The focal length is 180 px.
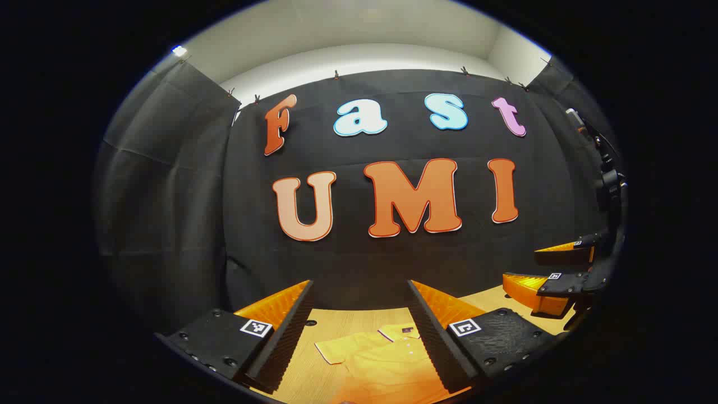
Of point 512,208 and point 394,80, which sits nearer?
point 512,208

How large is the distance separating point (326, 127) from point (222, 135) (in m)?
0.650

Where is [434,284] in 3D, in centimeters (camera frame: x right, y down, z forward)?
(33.4, 39.4, 67.2)

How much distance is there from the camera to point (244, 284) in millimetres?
698

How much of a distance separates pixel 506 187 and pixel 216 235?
1.385 meters

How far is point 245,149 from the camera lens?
30.71 inches

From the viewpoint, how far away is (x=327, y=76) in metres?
0.815

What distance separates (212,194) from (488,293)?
1.432 m

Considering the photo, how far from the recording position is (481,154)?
2.060ft

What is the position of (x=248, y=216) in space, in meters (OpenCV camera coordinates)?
(-0.533, 0.059, 0.752)

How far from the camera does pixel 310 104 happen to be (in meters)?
0.761

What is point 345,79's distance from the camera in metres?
0.742

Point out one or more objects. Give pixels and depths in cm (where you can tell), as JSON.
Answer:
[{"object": "black cloth wall", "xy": [364, 257], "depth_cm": 70.4}, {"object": "yellow shirt", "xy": [387, 359]}]

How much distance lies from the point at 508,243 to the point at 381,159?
744 millimetres

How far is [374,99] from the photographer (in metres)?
0.715

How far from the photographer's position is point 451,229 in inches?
26.17

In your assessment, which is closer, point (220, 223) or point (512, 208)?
point (512, 208)
